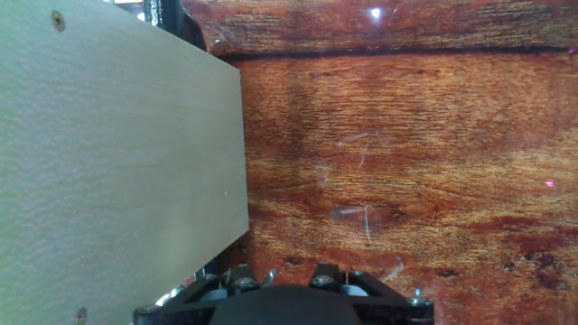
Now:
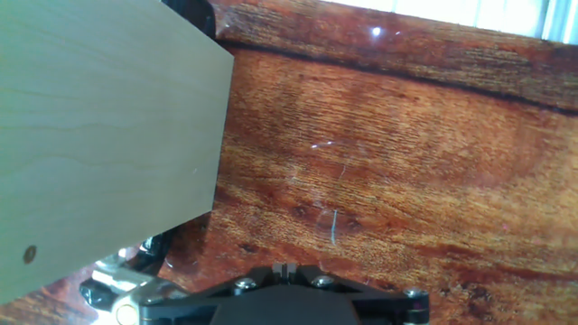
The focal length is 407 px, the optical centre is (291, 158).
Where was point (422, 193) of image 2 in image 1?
[464, 169]
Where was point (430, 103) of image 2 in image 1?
[452, 73]
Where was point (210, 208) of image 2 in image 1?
[247, 228]
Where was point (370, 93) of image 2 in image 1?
[387, 76]
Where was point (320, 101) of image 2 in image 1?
[336, 96]
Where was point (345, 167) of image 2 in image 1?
[377, 158]
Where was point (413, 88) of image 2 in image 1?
[431, 62]
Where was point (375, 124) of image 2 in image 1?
[399, 106]
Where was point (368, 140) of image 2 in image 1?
[395, 125]
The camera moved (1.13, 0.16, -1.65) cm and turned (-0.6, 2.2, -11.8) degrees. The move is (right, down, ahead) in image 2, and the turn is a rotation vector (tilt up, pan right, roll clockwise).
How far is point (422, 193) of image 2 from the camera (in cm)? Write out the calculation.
In image 1: (464, 169)
Lens distortion: small
Corrected for the turn = (464, 169) rotated by (0.6, -2.2, 11.8) degrees = (440, 198)
Shift in x = 440 - 422 = 18 px
Pixels from centre = 440 - 291 = 149 px
Depth = (focal length * move right - pixels from centre * move ahead) / shift = (407 * 1.13 - 149 * (-1.65)) / 18 = (459.91 - (-245.85)) / 18 = 705.76 / 18 = 39.2 cm
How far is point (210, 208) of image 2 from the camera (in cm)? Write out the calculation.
In image 1: (247, 228)
Lens distortion: small
Corrected for the turn = (247, 228) rotated by (0.6, -2.2, 11.8) degrees = (218, 212)
Shift in x = 218 - 210 = 8 px, too small to triangulate
Depth ≈ 43.4 cm
